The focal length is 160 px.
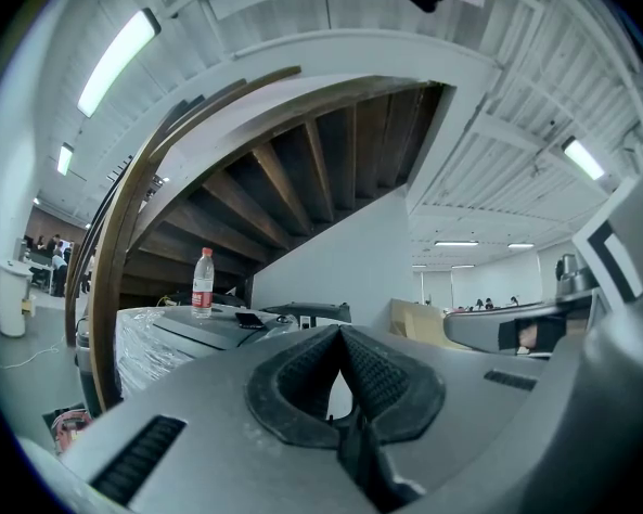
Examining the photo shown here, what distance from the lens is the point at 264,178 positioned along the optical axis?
778mm

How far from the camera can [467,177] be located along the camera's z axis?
144.2 centimetres

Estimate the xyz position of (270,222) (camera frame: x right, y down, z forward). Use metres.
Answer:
(-0.405, -0.267, 1.255)

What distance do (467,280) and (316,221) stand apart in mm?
5410

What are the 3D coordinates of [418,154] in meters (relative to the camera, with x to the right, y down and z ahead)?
(0.911, -0.977, 1.238)

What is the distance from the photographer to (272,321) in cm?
52.8

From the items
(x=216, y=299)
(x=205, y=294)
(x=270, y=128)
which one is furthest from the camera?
(x=216, y=299)

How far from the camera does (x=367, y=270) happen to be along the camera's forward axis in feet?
5.131

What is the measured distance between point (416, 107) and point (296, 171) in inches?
35.28

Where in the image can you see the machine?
(175,346)

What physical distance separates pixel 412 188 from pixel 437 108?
85.8 centimetres

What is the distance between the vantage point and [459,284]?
415.7cm

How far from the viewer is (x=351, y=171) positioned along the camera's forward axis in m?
1.074

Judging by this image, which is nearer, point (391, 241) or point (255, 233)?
point (255, 233)

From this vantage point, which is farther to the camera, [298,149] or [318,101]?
[298,149]

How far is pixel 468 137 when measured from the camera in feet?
2.621

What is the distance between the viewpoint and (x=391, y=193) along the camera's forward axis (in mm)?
1643

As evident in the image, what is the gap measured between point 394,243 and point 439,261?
3.829 metres
